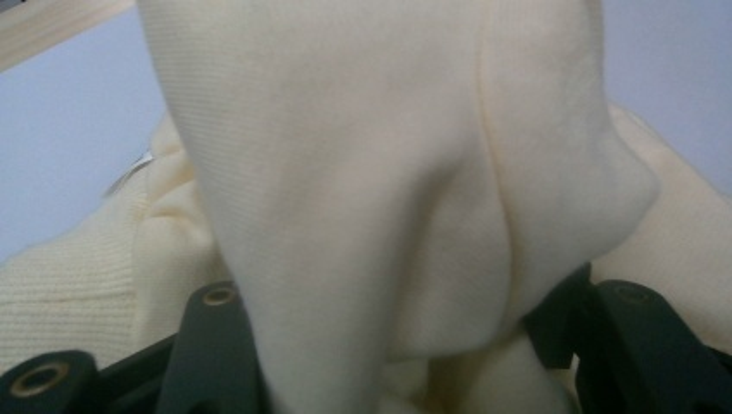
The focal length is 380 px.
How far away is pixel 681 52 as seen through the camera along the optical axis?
0.555ft

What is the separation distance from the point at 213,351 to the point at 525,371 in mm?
58

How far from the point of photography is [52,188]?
156 millimetres

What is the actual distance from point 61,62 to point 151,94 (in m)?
0.059

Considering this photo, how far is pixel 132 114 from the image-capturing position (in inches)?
6.77

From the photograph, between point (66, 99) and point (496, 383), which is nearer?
point (496, 383)

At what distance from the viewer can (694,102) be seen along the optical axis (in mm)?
156

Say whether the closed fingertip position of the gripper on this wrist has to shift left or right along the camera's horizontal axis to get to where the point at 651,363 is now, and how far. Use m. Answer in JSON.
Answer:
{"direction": "right", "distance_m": 0.034}

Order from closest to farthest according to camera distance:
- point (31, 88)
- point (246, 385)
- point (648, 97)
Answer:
point (246, 385)
point (648, 97)
point (31, 88)

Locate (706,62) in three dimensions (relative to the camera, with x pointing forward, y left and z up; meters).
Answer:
(0.165, -0.151, 0.064)

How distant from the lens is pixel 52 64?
19.0 cm

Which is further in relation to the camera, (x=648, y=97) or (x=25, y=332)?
(x=648, y=97)

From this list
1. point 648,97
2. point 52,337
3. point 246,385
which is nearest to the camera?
point 246,385

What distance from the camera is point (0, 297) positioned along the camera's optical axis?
11.6 centimetres

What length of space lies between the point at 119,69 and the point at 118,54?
1.2cm

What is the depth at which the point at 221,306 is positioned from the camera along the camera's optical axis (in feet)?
0.245

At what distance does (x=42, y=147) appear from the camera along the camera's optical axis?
166 mm

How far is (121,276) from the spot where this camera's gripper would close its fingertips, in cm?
9.0

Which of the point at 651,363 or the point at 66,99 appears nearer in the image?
the point at 651,363

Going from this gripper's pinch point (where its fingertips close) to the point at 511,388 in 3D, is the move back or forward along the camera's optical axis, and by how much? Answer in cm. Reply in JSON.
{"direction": "back", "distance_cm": 4.2}

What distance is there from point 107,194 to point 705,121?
245 millimetres

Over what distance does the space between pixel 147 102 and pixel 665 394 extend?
0.204 meters

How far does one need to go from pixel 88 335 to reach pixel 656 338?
141mm

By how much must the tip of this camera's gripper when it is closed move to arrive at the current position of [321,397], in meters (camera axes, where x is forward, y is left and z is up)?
(-0.058, 0.016, -0.021)

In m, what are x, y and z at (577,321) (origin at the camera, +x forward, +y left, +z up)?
(0.072, -0.041, -0.022)

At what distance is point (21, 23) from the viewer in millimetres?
239

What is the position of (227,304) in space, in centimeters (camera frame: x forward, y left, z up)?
(7.5, 2.8, -1.9)
